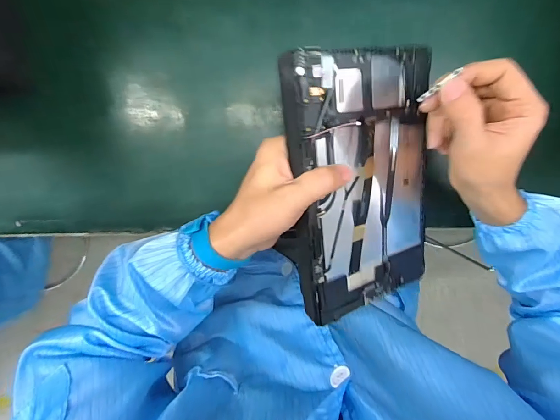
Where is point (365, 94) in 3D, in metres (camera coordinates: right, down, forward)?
(0.075, -0.100, 0.287)

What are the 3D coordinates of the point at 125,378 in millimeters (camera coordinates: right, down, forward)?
(-130, 145, 305)

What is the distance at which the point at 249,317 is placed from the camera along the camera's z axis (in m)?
0.406

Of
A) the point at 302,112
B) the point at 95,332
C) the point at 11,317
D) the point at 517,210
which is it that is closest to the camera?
the point at 302,112

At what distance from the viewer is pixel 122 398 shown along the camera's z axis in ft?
0.942

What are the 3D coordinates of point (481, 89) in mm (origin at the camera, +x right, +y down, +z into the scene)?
(163, -98, 256)

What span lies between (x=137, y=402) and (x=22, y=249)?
2.309ft

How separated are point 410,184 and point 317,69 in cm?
15.6

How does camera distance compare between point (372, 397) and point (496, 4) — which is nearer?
point (372, 397)

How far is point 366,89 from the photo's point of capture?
11.21 inches

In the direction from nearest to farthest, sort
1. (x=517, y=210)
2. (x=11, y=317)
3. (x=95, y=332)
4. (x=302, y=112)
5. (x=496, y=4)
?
(x=302, y=112), (x=517, y=210), (x=95, y=332), (x=496, y=4), (x=11, y=317)

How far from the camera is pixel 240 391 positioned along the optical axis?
0.313 meters

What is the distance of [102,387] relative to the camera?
0.301 metres

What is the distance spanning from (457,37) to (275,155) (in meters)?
0.303

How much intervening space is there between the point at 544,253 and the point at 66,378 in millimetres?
448

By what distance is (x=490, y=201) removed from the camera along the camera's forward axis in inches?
11.04

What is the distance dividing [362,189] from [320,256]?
0.071m

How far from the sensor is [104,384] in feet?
0.993

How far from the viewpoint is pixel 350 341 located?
332 millimetres

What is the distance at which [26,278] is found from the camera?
84.9 centimetres

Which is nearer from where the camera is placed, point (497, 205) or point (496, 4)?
point (497, 205)

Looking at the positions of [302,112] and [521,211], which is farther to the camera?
[521,211]

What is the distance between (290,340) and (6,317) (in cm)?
74.3
